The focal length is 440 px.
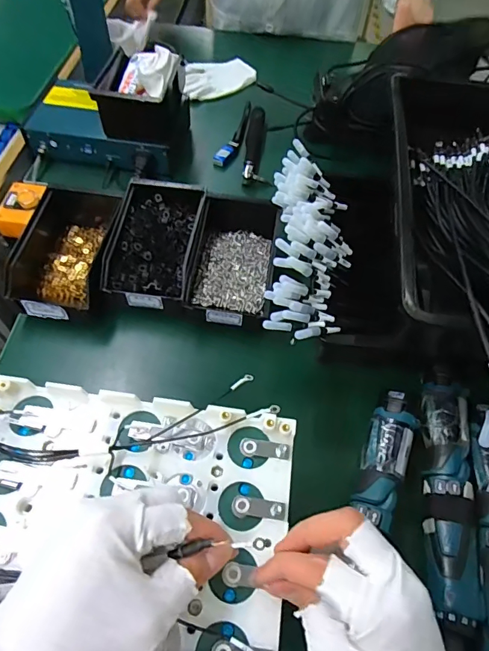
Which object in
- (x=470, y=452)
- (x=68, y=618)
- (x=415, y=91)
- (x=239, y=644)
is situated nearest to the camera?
(x=68, y=618)

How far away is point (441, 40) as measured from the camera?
0.666m

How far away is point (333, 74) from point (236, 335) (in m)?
0.487

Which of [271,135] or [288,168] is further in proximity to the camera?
[271,135]

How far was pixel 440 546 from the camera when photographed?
15.89 inches

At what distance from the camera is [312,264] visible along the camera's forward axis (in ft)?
1.542

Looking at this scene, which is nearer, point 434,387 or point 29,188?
point 434,387

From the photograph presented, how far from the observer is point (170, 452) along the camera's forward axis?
327 mm

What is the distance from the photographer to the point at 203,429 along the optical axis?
13.26 inches

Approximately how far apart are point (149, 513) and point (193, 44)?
1.102 meters

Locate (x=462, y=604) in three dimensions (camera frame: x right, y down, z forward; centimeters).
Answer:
(18.7, 24.0, 37.5)

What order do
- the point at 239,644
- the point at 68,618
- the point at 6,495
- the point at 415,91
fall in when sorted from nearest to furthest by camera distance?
the point at 68,618
the point at 239,644
the point at 6,495
the point at 415,91

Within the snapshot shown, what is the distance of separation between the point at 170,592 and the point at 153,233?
16.84 inches

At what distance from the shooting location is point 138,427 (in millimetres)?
337

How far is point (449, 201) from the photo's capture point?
54.6 cm

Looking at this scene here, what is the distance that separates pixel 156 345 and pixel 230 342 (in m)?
0.096

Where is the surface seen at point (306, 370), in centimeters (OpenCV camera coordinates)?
(7.9, 5.7, 55.2)

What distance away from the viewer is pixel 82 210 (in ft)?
2.100

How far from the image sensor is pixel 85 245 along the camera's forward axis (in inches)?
23.85

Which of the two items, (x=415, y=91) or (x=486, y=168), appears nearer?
(x=486, y=168)

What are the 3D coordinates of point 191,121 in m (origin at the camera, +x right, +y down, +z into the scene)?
(-0.095, -0.366, 0.782)

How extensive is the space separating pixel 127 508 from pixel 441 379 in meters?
0.389

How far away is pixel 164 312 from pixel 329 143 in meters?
0.451
